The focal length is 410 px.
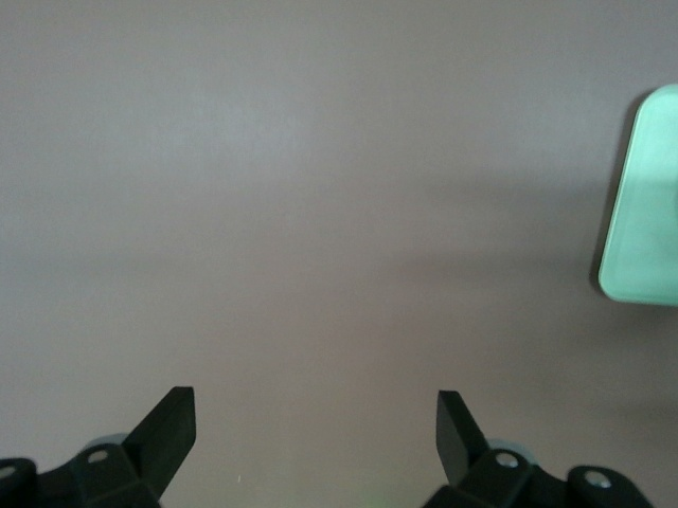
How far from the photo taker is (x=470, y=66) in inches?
19.38

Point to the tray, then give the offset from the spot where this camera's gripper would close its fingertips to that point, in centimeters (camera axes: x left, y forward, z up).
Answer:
(644, 211), offset (-39.6, 35.4, 12.3)

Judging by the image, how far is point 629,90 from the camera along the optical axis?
48.9cm

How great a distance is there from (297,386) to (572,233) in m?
0.436

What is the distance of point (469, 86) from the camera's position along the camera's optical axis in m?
0.498

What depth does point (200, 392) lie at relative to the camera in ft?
2.034

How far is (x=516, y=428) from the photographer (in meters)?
0.602

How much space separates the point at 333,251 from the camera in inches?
21.90

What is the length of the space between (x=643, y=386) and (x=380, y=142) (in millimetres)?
504

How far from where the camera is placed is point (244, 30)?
0.498m

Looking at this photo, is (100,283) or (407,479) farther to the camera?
(407,479)

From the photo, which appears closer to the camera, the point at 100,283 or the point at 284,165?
the point at 284,165

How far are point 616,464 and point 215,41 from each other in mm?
811

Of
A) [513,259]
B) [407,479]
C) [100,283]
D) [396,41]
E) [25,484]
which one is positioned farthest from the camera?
[407,479]

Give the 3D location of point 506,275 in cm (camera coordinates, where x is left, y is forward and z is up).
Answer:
(-22.1, 55.0, -2.3)

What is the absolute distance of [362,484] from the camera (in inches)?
25.23

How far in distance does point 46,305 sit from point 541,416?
2.451ft

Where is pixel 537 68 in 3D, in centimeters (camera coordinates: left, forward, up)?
(-23.4, 48.8, 22.9)
